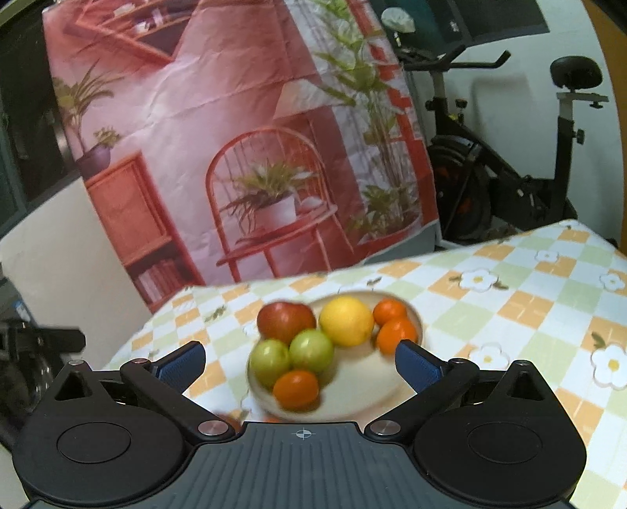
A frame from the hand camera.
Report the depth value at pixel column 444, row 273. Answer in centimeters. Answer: ~38.6 centimeters
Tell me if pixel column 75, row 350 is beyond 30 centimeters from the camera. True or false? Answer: false
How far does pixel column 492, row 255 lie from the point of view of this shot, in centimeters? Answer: ~37.2 centimeters
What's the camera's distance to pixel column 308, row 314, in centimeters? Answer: ~33.8 centimeters
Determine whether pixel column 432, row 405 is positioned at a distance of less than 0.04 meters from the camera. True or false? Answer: false
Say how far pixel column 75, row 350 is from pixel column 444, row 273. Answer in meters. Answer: ~0.444 meters
